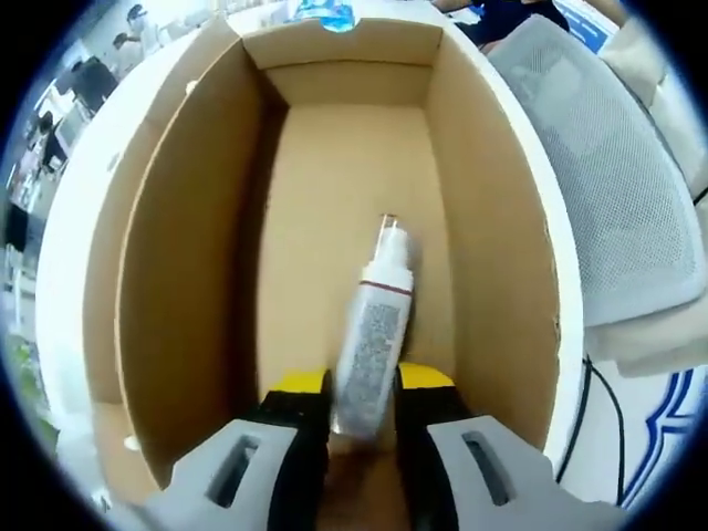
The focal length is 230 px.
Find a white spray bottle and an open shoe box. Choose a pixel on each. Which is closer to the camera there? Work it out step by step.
White spray bottle: at (372, 337), depth ≈ 11.1 cm
Open shoe box: at (177, 277), depth ≈ 8.5 cm
Depths: 8.5 < 11.1
Closer to the camera: open shoe box
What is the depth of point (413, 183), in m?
0.16
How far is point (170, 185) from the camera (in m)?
0.08
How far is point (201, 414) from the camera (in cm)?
8.3
